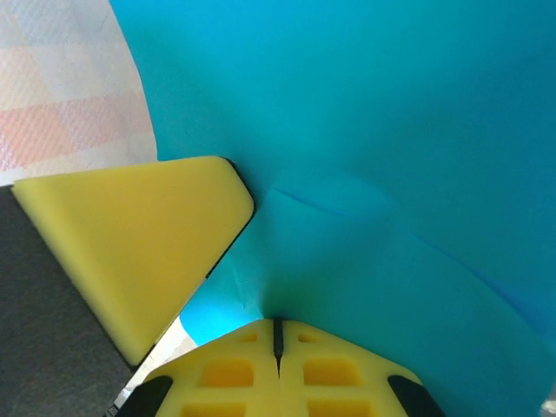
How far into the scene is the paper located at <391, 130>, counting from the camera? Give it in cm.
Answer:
5.2 cm.
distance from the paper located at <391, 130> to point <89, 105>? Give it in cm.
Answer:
11.1 cm.
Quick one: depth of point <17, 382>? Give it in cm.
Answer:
4.6 cm.
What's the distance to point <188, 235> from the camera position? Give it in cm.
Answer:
6.5 cm.
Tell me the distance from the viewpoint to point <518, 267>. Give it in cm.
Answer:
4.7 cm.
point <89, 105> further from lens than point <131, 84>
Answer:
Yes.
